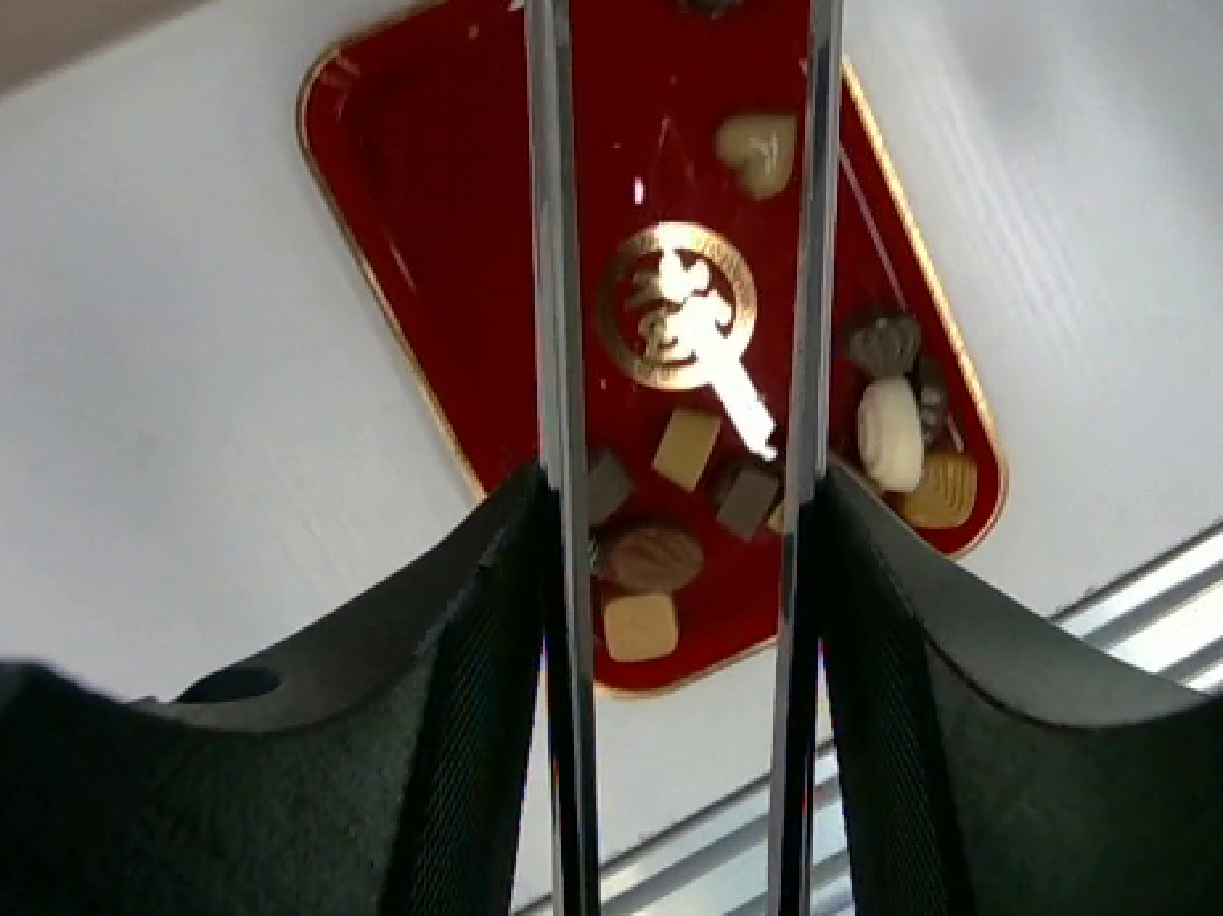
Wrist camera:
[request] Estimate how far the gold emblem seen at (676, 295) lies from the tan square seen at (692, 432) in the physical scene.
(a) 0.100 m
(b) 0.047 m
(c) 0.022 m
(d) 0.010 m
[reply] (b) 0.047 m
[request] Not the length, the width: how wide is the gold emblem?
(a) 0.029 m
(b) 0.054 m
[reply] (b) 0.054 m
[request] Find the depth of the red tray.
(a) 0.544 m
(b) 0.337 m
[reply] (b) 0.337 m
